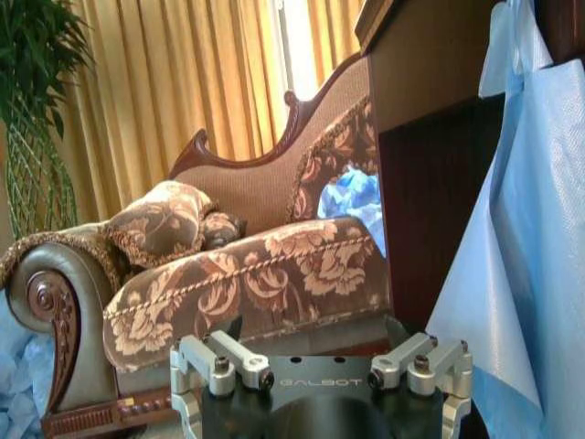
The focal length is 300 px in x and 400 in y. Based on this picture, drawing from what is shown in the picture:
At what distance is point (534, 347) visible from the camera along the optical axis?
0.587 feet

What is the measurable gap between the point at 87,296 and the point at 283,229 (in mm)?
690

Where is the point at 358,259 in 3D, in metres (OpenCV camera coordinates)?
(0.195, 0.079, 0.911)

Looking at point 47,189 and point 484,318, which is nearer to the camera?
point 484,318

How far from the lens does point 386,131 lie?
52.7 centimetres

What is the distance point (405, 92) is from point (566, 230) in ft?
1.04

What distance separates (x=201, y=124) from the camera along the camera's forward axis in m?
2.55

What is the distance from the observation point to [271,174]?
1837 millimetres

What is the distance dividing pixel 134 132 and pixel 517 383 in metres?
2.95

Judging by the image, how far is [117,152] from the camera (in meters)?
2.62

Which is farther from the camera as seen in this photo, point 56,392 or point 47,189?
point 47,189

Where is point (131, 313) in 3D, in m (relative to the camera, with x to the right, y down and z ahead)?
(-0.511, 0.207, 0.924)

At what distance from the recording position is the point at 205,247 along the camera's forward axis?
137.4 cm

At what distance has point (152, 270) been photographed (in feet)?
3.35

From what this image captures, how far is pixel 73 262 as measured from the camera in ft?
3.20

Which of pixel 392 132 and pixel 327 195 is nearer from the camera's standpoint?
pixel 392 132

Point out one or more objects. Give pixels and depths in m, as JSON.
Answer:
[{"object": "blue plastic sheet", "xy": [521, 273], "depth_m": 0.188}]

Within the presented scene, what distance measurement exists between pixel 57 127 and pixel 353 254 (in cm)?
216.7
